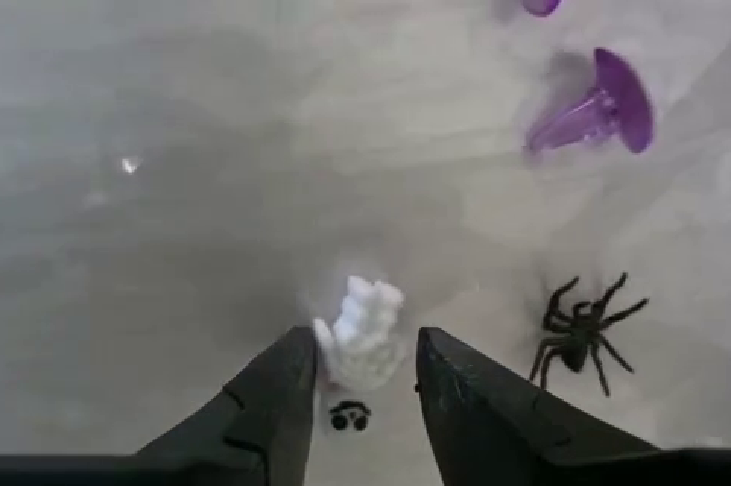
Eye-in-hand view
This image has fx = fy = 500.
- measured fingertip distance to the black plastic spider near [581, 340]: 6 centimeters.
